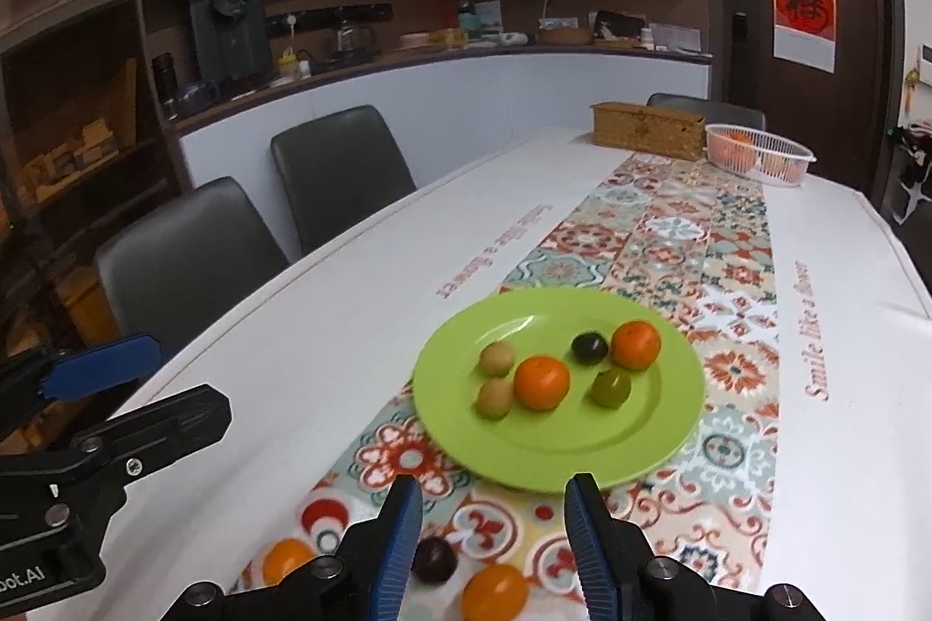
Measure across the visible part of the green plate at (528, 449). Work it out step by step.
Physical size ≈ 21.4 cm
Edge pixels: (413, 390), (704, 390)
Apparent size = 704 - 413 = 291 px
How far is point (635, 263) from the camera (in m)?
0.47
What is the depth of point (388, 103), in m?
1.16
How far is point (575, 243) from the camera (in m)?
0.52
